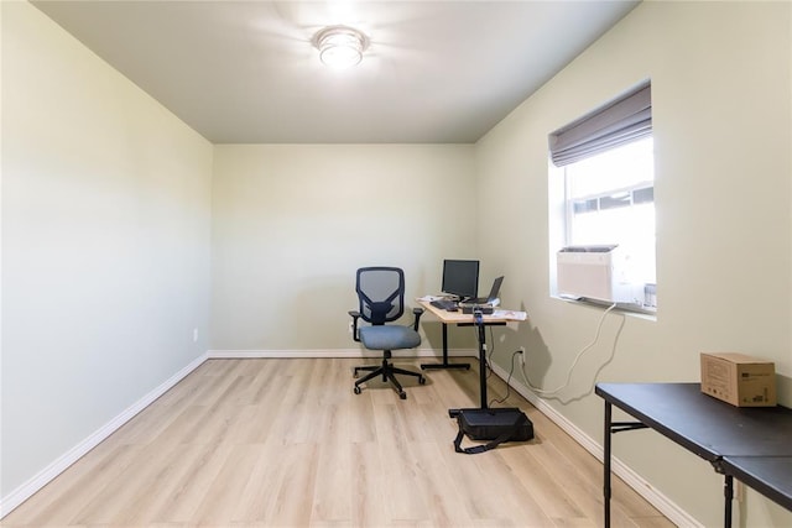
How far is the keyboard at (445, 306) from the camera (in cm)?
283.4
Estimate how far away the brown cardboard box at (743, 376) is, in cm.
111.0
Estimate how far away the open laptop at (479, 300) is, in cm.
275.1
